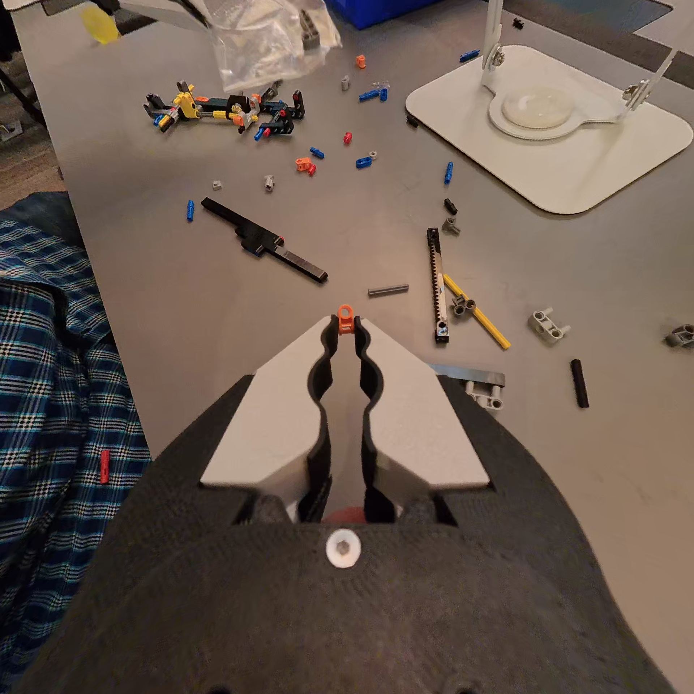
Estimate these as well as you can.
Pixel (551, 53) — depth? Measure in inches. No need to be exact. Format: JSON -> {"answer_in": 13}
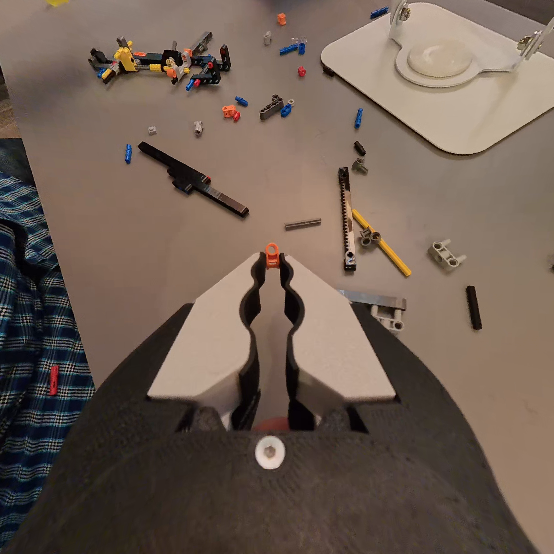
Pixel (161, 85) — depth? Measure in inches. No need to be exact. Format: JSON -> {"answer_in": 13}
